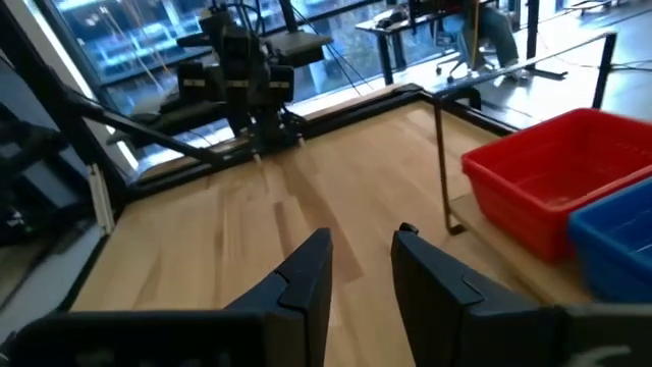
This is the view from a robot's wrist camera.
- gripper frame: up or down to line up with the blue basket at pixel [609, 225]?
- You'd move down.
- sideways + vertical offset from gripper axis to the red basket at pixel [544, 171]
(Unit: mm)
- You'd move 221 millimeters to the right and 57 millimeters down.
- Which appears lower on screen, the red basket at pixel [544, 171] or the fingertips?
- In the image, the fingertips appear lower than the red basket at pixel [544, 171].
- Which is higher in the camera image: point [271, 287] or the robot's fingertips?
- In the camera image, the robot's fingertips appear higher than point [271, 287].
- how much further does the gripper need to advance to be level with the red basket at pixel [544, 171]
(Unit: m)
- Close to 0.246 meters.
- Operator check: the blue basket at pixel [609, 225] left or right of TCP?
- Hmm, right.
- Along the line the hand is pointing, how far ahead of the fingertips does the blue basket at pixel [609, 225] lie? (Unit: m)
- 0.117 meters in the pointing direction.
